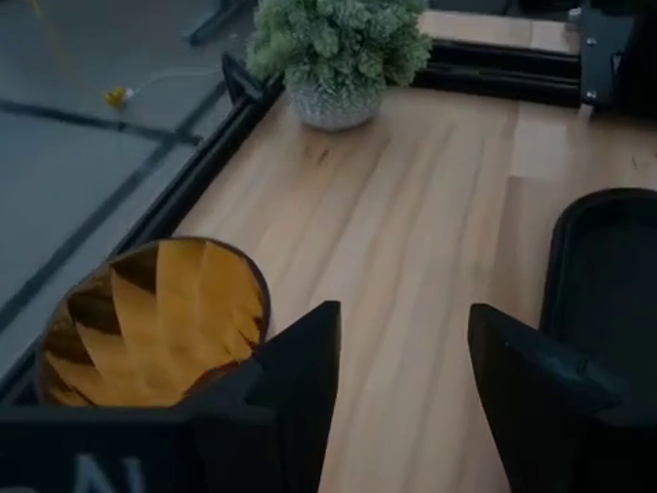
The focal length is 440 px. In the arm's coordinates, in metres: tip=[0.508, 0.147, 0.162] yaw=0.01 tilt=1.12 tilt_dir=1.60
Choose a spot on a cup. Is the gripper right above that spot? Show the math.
Cup: pixel (152, 322)
Where the gripper would land: below the picture
Error right in the picture ≈ -0.112 m
Error up in the picture ≈ 0.051 m
Picture right, in the arm's axes = (cos(yaw), sin(yaw)) = (cos(0.01), sin(0.01)) = (1.000, 0.010)
Picture up, in the arm's axes = (-sin(yaw), cos(yaw)) = (-0.010, 1.000)
Move = error right × picture right + error up × picture up = -0.112 × (1.000, 0.010) + 0.051 × (-0.010, 1.000) = (-0.113, 0.050) m
New position = tip + move = (0.508, 0.147) + (-0.113, 0.050) = (0.395, 0.197) m
Length of the move = √((-0.113)² + 0.050²) = 0.124 m
Lined up (within 0.02 m)? 0.124 ≥ 0.02, so no
